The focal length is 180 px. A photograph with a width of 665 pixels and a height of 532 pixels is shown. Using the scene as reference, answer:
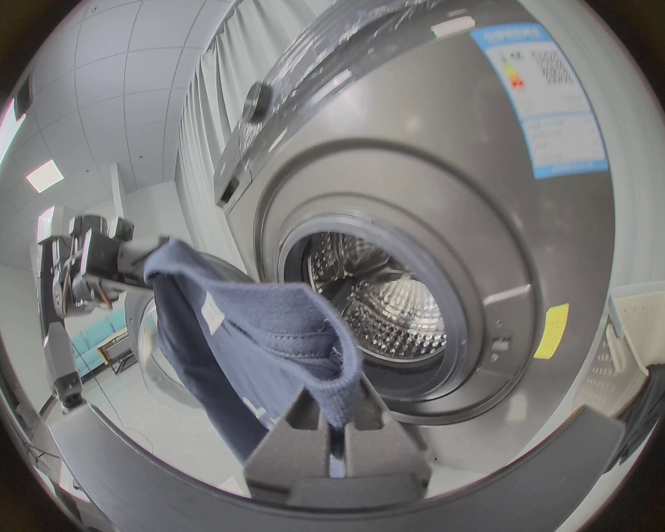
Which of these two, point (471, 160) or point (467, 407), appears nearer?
point (471, 160)

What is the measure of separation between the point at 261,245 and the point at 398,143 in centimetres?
30.0

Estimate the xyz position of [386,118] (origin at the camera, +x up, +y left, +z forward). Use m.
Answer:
(0.115, -0.042, 0.114)

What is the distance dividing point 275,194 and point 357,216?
14.2 cm

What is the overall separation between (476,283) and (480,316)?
35 millimetres

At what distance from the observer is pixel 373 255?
21.01 inches

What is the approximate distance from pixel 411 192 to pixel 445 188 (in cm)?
2.9

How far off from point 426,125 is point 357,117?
59 millimetres

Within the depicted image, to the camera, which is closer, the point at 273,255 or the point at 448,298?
the point at 448,298

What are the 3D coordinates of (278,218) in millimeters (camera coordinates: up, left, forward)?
(73, 85, 274)

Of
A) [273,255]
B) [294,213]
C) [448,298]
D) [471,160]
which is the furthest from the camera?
[273,255]

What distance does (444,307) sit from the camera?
14.9cm

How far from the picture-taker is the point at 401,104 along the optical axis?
0.102m

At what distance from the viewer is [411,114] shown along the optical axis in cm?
10.1

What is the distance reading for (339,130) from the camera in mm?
142

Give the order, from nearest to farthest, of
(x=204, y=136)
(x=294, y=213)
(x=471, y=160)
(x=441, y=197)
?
1. (x=471, y=160)
2. (x=441, y=197)
3. (x=294, y=213)
4. (x=204, y=136)

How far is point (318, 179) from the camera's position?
19.2 centimetres

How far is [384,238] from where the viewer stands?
0.539 ft

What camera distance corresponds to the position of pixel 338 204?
0.620 ft

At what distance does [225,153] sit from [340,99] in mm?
290

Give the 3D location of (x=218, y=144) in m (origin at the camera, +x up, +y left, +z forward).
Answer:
(0.959, 0.907, 1.111)

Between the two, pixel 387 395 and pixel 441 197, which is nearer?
pixel 441 197

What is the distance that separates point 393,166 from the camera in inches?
5.23
